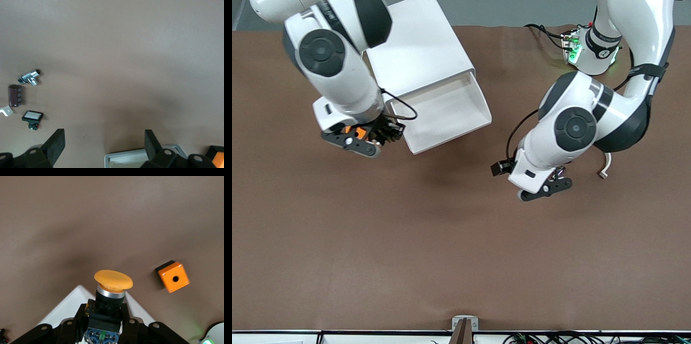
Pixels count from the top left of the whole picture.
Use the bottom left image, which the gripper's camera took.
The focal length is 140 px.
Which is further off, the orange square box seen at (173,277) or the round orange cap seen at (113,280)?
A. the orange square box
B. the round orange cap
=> A
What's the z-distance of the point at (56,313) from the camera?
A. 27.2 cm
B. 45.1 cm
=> A
